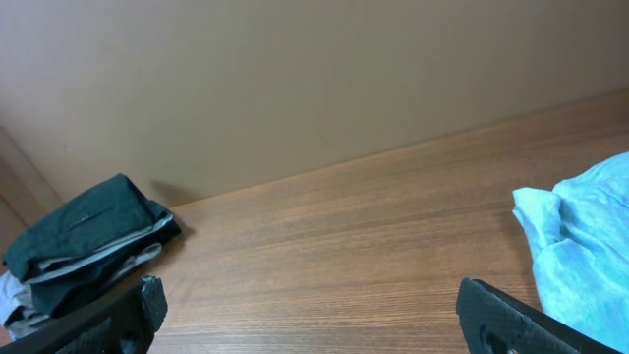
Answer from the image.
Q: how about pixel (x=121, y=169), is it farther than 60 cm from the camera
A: Yes.
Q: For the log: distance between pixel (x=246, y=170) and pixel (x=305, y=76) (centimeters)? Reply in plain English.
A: 25.8 cm
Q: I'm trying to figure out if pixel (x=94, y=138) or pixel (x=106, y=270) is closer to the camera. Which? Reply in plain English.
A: Closer: pixel (x=106, y=270)
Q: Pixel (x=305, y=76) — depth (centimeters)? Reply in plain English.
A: Approximately 57.1 cm.
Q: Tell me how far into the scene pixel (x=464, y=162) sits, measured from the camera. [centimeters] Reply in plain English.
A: It's roughly 47.5 cm from the lens.
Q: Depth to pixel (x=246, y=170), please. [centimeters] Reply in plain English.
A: I'd say 71.5 cm.
